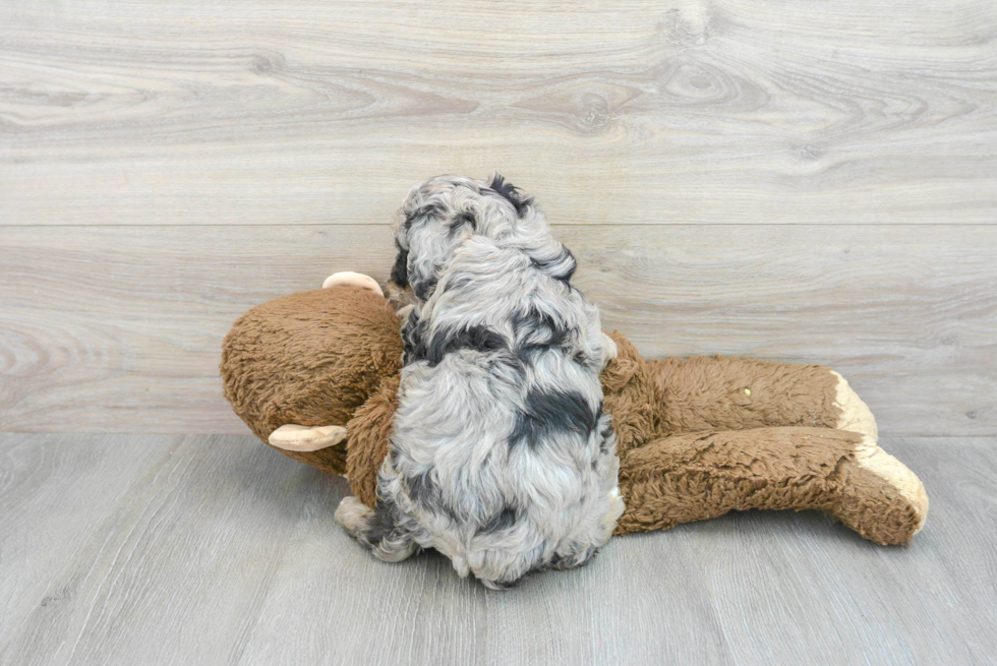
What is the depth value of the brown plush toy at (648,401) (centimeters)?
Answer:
78.4
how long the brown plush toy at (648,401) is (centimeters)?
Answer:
55.0
